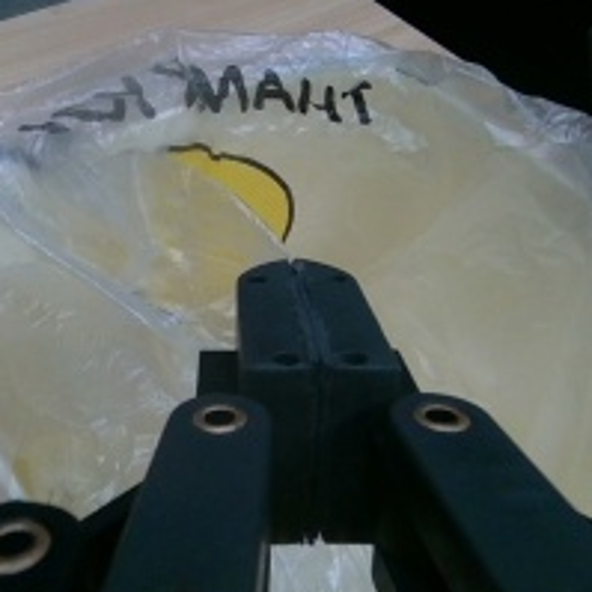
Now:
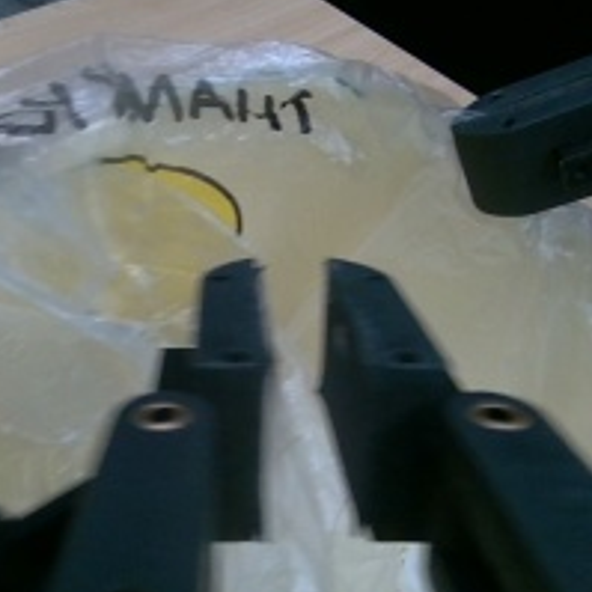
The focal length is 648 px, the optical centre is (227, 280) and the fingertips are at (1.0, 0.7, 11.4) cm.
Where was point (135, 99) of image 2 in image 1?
[206, 90]
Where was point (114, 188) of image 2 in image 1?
[158, 174]
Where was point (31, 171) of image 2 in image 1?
[88, 156]
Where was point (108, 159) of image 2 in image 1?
[174, 147]
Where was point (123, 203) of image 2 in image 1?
[166, 189]
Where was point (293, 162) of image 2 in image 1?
[352, 153]
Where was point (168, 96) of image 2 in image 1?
[235, 87]
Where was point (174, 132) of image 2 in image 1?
[238, 122]
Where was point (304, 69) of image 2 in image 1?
[367, 60]
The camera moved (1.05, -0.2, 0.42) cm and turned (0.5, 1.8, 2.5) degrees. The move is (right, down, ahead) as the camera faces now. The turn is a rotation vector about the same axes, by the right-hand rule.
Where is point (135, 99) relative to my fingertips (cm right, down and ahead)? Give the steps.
Same point in image 1: (206, 90)
Lens distortion: small
Corrected for the turn = (206, 90) rotated by (-0.5, -1.8, -2.5) degrees = (178, 97)
Shift in x = 178 - 135 = 43 px
Pixels from centre = 178 - 227 = -49 px
Depth = (focal length × move right - pixels from centre × move ahead) / shift = (648 × 1.05 - (-49) × 0.42) / 43 = (680.4 - (-20.58)) / 43 = 700.98 / 43 = 16.3 cm
Right of the camera = (x - centre x) × depth / focal length = (135 - 227) × 16.3 / 648 = -2.3 cm
Down from the camera = (y - centre y) × depth / focal length = (99 - 280) × 16.3 / 648 = -4.6 cm
From the fingertips = (right, down, depth) - fingertips = (-2.3, -4.6, 16.3) - (1.0, 0.7, 11.4) = (-3.3, -5.3, 4.9) cm
Is that point where the fingertips would close? no
